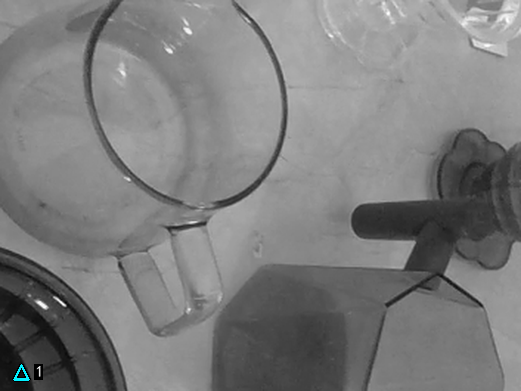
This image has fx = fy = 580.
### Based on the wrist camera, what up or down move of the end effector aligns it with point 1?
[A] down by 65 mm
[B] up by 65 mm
A

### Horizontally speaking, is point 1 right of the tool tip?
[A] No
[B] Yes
A

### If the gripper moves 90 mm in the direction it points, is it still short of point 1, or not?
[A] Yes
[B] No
B

